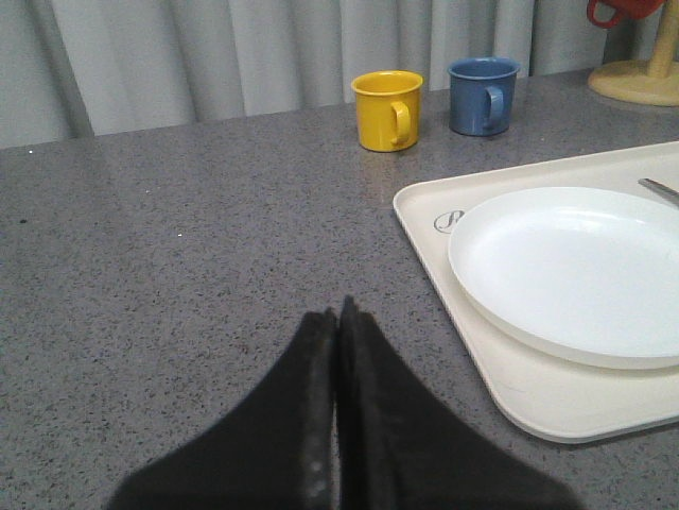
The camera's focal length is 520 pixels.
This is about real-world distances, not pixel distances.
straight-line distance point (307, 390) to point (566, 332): 0.279 meters.
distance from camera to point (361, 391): 0.084 meters.
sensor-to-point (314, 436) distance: 0.069 meters.
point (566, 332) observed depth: 0.320 meters.
